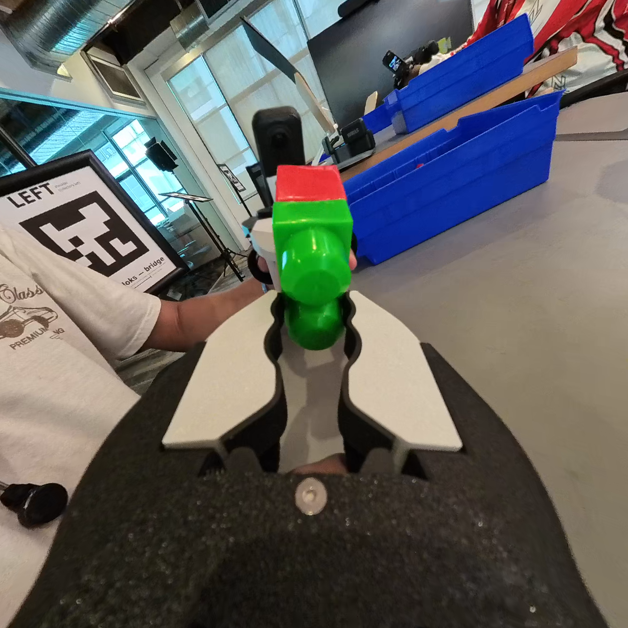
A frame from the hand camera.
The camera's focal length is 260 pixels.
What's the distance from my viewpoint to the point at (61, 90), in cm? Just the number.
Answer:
259.4
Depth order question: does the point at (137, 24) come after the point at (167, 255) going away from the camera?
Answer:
Yes.
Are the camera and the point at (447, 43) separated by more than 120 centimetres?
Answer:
Yes.
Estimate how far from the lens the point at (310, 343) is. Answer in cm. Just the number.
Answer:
12.3
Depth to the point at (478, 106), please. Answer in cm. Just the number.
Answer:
61.3
